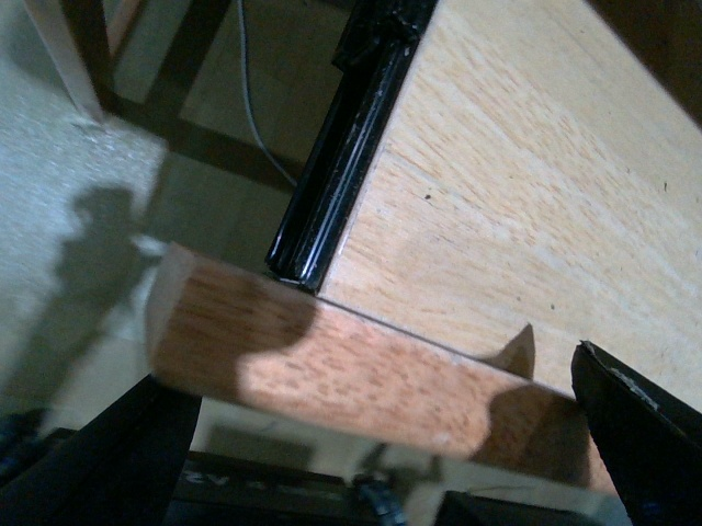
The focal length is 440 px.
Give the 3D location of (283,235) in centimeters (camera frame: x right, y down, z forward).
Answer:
(-1.4, -0.7, 8.9)

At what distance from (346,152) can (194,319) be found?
44 mm

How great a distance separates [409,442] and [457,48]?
0.277 ft

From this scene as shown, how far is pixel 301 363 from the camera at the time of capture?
0.071 meters

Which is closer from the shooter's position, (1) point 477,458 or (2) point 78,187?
(1) point 477,458

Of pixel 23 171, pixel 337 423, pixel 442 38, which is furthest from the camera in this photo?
pixel 23 171

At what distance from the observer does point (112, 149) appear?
632 mm

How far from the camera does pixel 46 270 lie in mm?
612

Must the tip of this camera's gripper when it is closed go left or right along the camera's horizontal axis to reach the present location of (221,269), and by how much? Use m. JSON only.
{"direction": "left", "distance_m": 0.029}

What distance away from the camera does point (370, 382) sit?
76mm

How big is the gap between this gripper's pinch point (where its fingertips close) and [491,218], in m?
0.043

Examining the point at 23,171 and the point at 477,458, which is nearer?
the point at 477,458

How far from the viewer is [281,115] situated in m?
0.716

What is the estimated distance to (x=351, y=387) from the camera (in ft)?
0.244

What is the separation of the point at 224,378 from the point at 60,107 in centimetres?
70.0

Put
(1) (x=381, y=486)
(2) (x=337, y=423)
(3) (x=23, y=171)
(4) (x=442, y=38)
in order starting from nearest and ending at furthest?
(2) (x=337, y=423) < (4) (x=442, y=38) < (3) (x=23, y=171) < (1) (x=381, y=486)

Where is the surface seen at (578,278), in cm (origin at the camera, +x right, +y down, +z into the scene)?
(6.4, 0.3, 12.1)

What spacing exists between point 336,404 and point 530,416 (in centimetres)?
4.6

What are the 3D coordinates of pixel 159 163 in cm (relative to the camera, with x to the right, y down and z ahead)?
(-28.8, -15.9, 65.7)

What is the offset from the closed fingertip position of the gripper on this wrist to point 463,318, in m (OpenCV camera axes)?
(0.018, -0.010, 0.002)

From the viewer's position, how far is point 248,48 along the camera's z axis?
68.9cm

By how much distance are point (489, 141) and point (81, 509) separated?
0.107 m

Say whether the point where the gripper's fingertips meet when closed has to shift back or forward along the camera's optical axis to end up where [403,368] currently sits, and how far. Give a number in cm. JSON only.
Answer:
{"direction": "back", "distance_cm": 2.3}

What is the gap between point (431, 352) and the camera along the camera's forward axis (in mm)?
83

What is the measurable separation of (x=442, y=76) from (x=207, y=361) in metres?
0.077

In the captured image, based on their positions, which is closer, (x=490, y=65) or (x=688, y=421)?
(x=688, y=421)

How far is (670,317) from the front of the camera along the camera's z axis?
0.139 m
